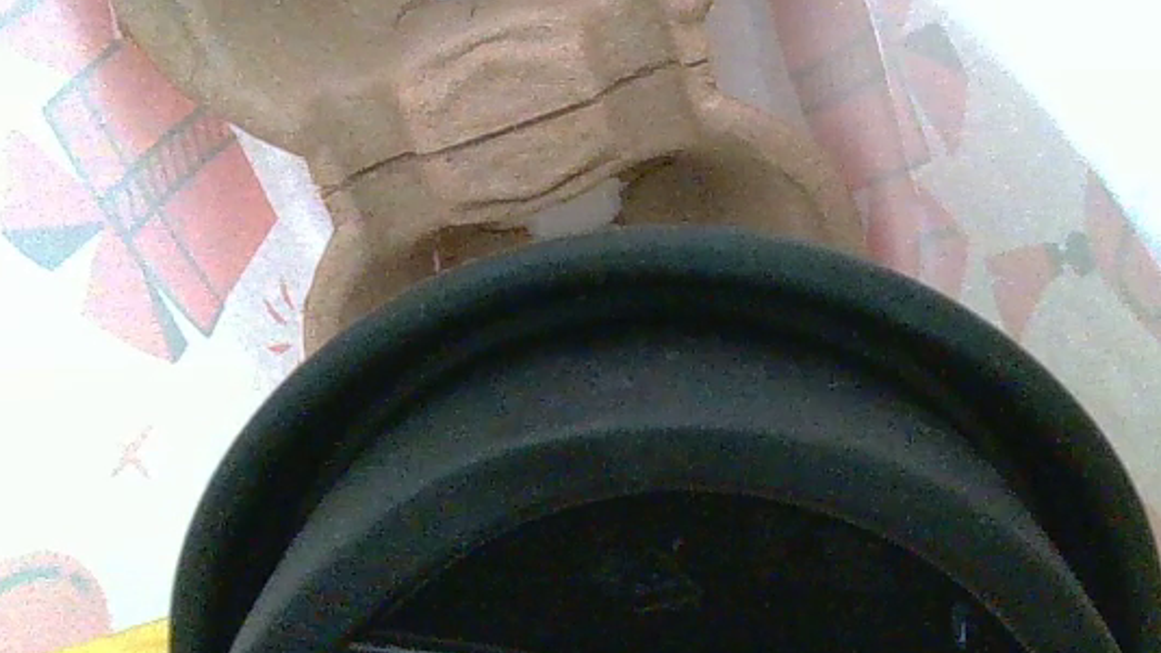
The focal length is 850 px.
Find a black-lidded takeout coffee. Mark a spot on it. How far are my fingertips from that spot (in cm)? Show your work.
Where the fingertips would meet: pixel (661, 634), depth ≈ 9.3 cm
Black-lidded takeout coffee: pixel (667, 421), depth ≈ 5.4 cm
Ahead = object depth − fingertip depth = 5.4 − 9.3 = -3.9 cm
Right of the fingertips ≈ 0.0 cm
Down from the fingertips ≈ -2.9 cm
Distance = √(ahead² + right² + down²) = √((-3.9)² + 0.0² + (-2.9)²) = 4.9 cm
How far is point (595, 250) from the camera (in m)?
0.063
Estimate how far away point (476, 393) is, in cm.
6.2
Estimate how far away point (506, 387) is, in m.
0.061
